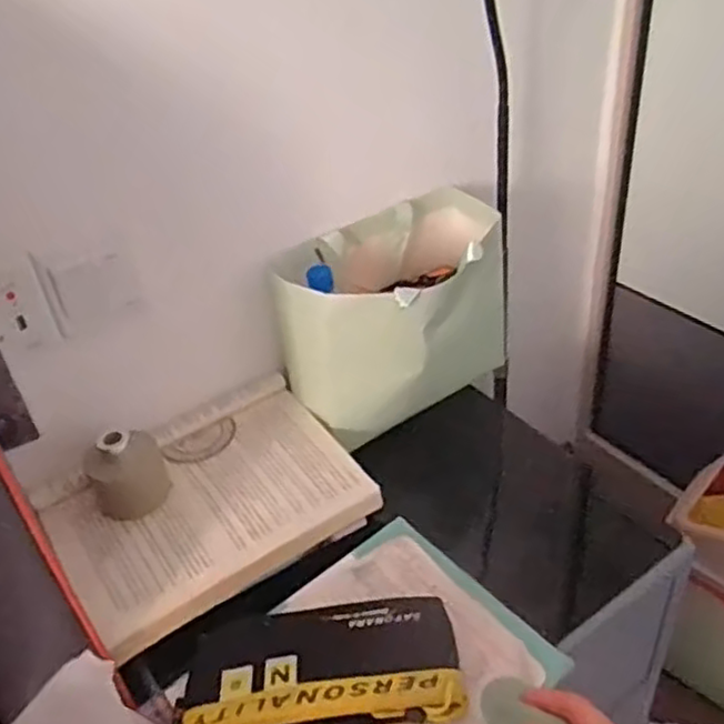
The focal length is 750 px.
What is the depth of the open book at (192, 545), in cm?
72.4
